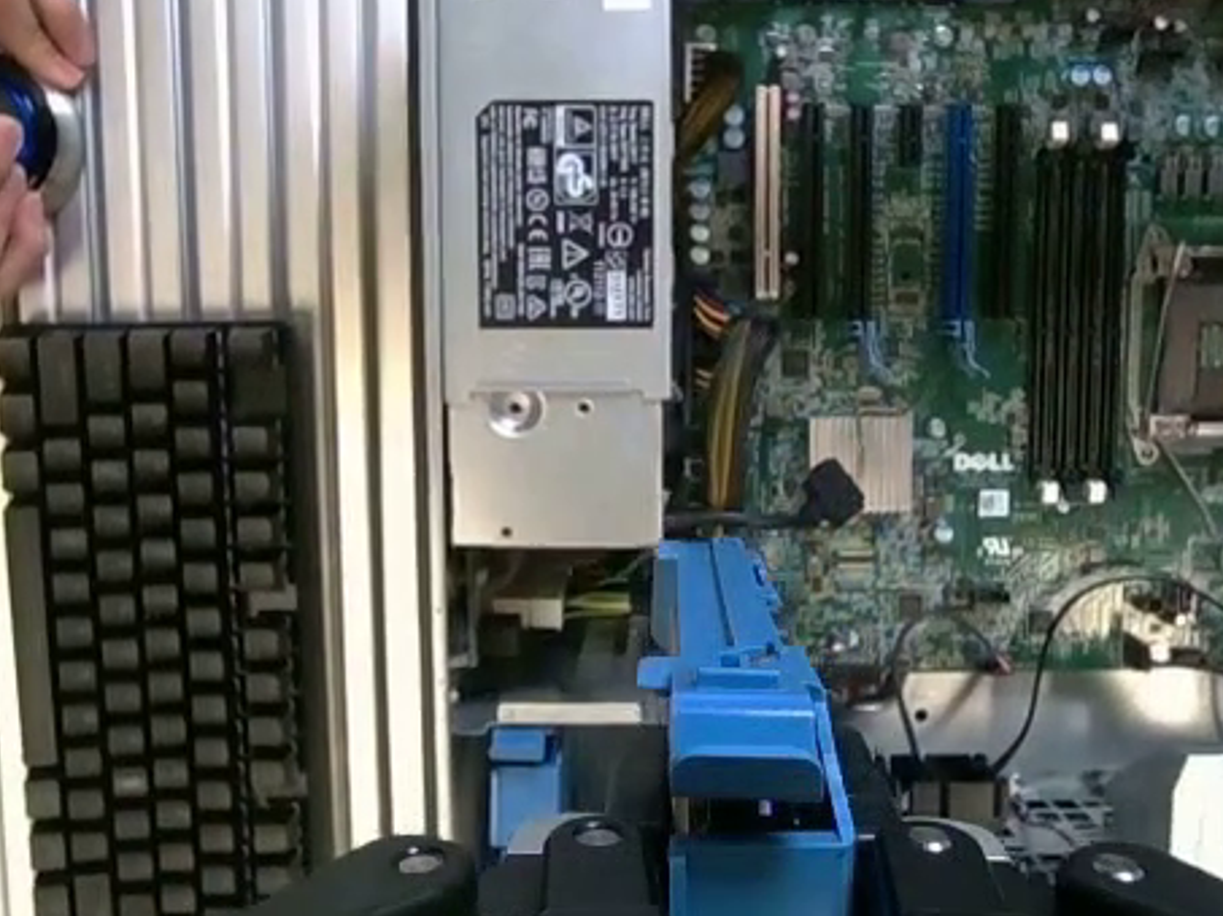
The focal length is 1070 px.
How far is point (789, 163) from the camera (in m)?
0.450
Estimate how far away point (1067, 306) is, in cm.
45.9
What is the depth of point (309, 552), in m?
0.477
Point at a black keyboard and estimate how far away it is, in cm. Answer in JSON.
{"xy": [147, 430], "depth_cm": 44.4}
